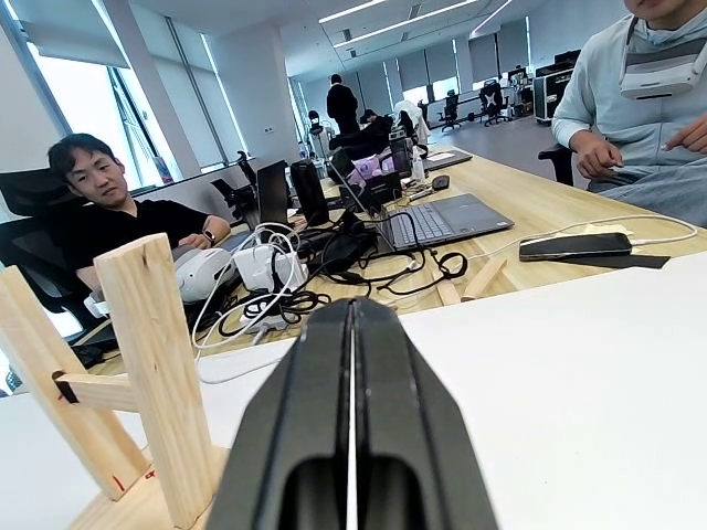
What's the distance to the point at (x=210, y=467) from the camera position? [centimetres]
26.3cm
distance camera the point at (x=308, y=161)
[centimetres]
108.8cm
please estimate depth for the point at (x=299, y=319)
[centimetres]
53.4cm
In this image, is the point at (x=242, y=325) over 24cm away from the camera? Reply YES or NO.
YES
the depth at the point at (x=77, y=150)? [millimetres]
1077mm
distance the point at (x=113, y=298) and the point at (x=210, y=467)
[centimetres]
16.0cm
